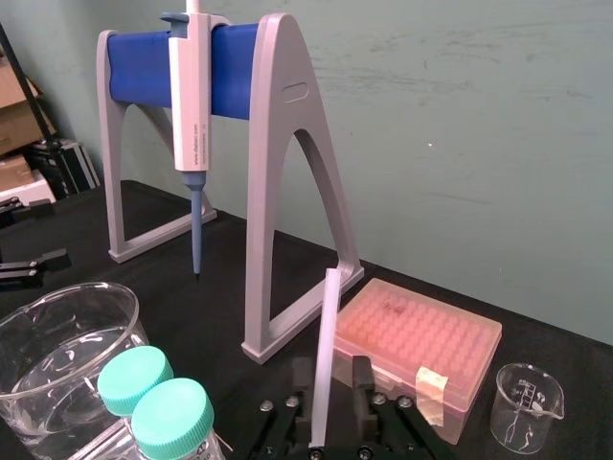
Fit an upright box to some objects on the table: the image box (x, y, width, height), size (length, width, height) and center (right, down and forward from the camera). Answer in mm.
clear glass beaker: [490, 363, 74, 91], [38, 38, 47], [149, 125, 255] mm

